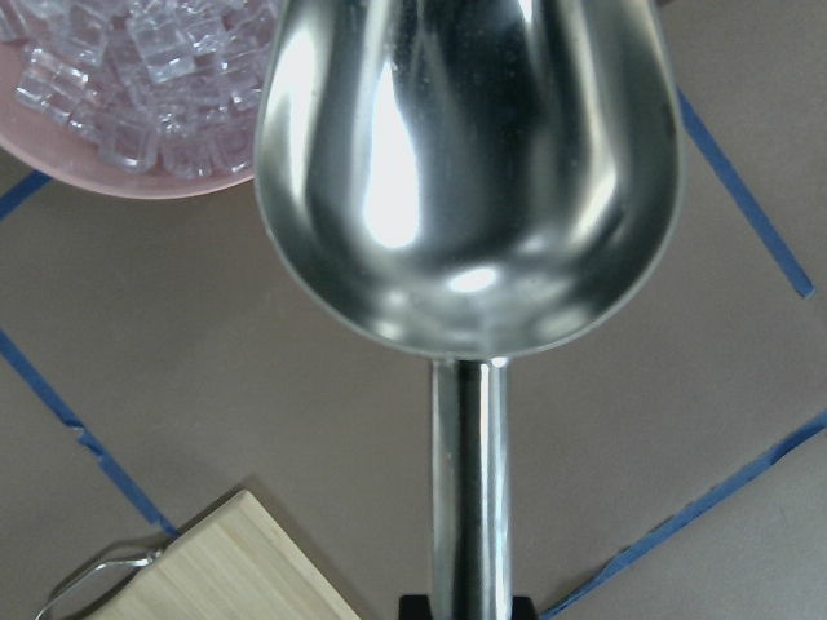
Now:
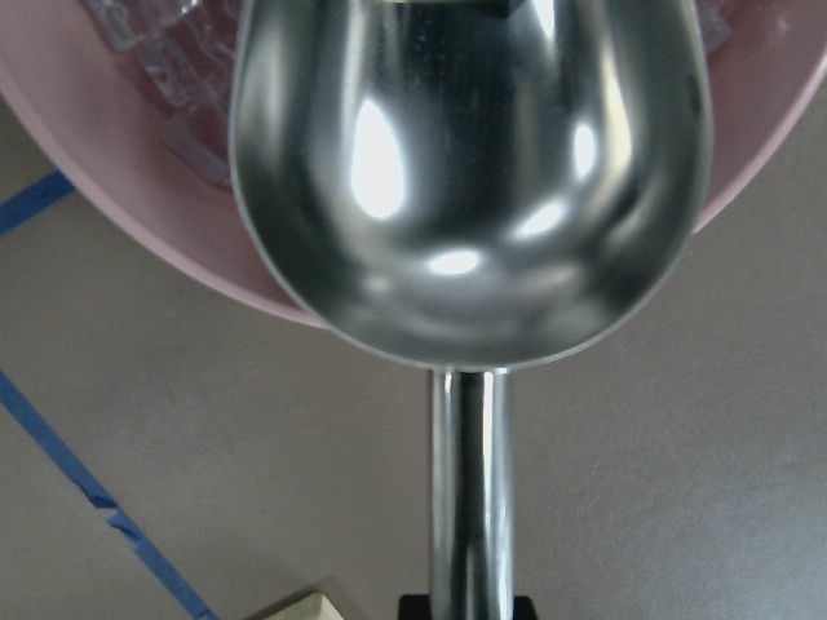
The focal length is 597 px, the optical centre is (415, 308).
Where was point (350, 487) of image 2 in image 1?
[257, 392]
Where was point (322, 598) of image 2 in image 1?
[247, 492]
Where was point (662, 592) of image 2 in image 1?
[530, 464]
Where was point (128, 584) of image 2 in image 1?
[97, 497]
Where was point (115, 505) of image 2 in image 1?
[83, 427]
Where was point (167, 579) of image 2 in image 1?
[126, 489]
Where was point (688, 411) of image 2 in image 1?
hidden
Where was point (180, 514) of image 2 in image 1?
[131, 429]
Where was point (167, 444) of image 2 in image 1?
[117, 371]
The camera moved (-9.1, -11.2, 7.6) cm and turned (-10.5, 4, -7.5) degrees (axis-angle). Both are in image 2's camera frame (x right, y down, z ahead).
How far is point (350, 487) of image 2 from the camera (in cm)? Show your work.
In image 1: (257, 392)
Lens distortion: small
With the camera's turn undone = (257, 392) rotated by (10.5, -4, 7.5) degrees = (210, 259)
Disparity in y = 259 − 487 = -228 px
Pixels from centre = 259 − 308 = -49 px
Depth = (focal length × move down − pixels from centre × move ahead) ÷ disparity = (597 × (-11.2) − (-49) × 7.6) ÷ (-228) = (-6686.4 − (-372.4)) ÷ (-228) = -6314 ÷ (-228) = 27.7 cm
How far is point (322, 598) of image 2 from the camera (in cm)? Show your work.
In image 1: (247, 492)
Lens distortion: small
With the camera's turn undone = (247, 492) rotated by (10.5, -4, 7.5) degrees = (192, 355)
Disparity in y = 355 − 598 = -243 px
Pixels from centre = 355 − 308 = 47 px
Depth = (focal length × move down − pixels from centre × move ahead) ÷ disparity = (597 × (-11.2) − 47 × 7.6) ÷ (-243) = (-6686.4 − 357.2) ÷ (-243) = -7043.6 ÷ (-243) = 29.0 cm
